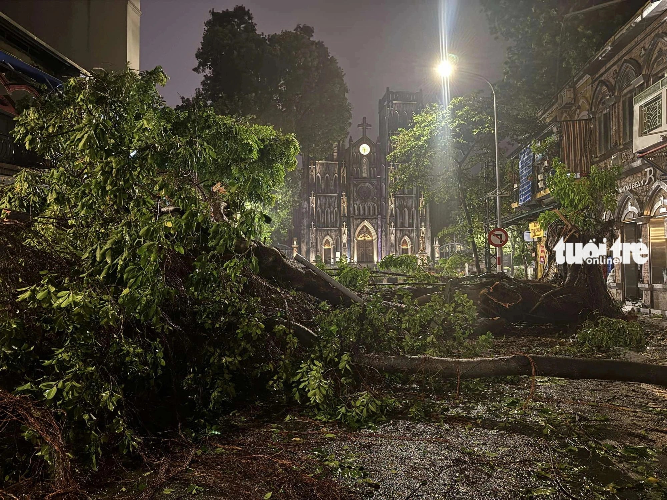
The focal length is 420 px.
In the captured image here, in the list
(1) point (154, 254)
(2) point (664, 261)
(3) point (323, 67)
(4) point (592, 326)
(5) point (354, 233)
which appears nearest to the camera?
(1) point (154, 254)

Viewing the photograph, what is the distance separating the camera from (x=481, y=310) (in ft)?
30.9

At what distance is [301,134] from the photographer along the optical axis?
3092cm

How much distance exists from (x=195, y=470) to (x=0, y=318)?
182 centimetres

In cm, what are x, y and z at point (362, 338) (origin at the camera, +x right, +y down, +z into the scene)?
(39, 119, 571)

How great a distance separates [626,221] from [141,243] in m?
16.3

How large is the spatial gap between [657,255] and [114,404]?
1593cm

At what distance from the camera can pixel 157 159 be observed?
4.34 m

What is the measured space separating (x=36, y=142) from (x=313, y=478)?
3.92 m

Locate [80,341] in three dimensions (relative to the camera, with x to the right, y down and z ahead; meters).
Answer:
(-2.02, 0.73, 3.39)

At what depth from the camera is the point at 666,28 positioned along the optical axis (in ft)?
40.1

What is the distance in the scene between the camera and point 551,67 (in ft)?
83.3

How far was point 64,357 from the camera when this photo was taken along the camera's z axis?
124 inches

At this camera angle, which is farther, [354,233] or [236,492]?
[354,233]

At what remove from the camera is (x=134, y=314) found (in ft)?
11.1

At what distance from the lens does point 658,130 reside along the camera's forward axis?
11.6 metres

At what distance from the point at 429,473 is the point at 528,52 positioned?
29027 mm

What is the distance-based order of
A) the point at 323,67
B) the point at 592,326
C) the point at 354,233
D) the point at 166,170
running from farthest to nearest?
the point at 354,233 > the point at 323,67 > the point at 592,326 > the point at 166,170

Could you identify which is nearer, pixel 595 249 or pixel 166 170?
pixel 166 170

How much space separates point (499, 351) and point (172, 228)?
655cm

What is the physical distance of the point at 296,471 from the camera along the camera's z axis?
3193 mm

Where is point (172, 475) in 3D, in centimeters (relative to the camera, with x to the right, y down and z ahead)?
(-121, 170, 318)

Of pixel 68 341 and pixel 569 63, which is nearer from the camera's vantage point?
pixel 68 341
